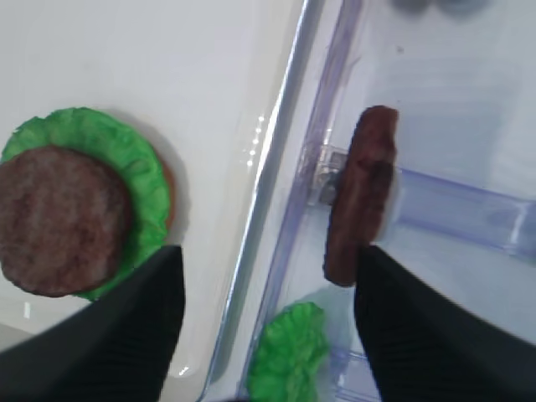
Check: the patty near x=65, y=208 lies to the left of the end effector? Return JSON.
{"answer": true}
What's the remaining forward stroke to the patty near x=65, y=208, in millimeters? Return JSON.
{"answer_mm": 112}
